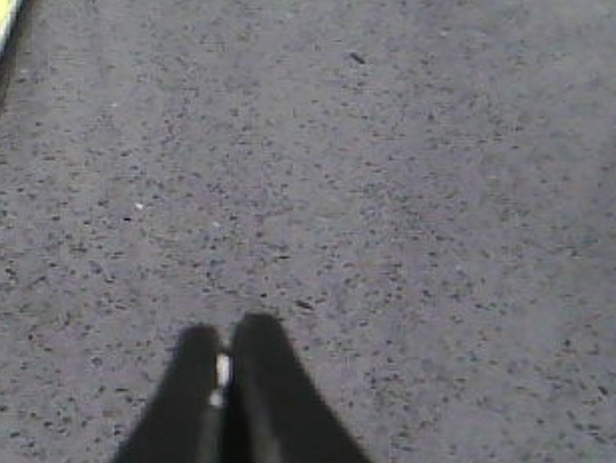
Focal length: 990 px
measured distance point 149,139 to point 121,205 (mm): 47
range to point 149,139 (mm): 422
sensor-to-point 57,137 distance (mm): 418
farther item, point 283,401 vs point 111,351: point 111,351
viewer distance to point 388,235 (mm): 388
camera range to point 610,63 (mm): 504
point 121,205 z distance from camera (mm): 387
